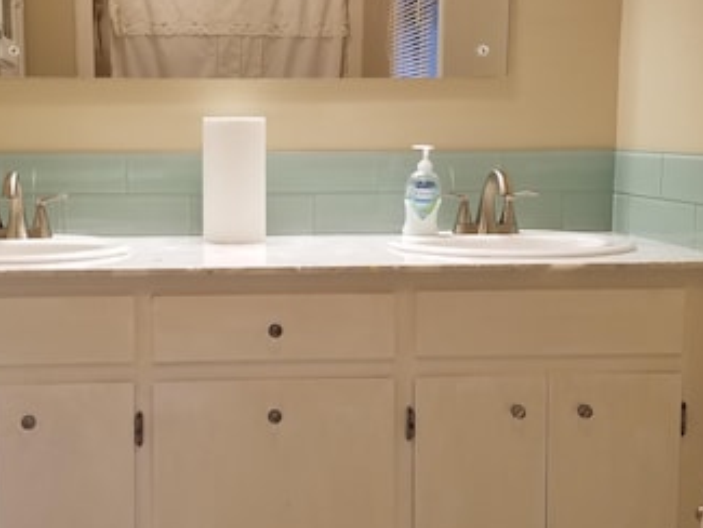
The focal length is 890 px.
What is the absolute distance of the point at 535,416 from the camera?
187 centimetres

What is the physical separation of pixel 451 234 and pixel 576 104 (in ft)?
1.60

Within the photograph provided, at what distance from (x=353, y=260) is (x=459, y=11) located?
30.4 inches

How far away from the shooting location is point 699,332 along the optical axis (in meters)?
1.93

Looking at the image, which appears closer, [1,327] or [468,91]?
[1,327]

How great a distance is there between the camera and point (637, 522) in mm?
1939

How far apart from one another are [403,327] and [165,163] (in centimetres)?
72

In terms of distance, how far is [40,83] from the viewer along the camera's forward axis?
2036 millimetres

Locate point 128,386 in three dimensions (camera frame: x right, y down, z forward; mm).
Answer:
(-428, 235, 1696)

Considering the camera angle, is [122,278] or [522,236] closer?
[122,278]

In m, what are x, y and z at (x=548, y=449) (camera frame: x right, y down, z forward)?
(0.38, 0.36, 1.88)

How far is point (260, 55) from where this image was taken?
2123 millimetres

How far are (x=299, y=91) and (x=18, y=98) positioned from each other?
68cm

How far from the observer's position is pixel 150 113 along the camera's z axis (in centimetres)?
210

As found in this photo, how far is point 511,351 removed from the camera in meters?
1.85

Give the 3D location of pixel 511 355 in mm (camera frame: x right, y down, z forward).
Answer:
(311, 179, 1852)

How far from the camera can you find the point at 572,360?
6.16 ft

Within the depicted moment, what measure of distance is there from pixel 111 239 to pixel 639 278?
1156mm

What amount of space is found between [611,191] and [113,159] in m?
1.25

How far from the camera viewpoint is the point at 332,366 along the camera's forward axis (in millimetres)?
1776

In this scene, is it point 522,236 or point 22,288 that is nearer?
point 22,288
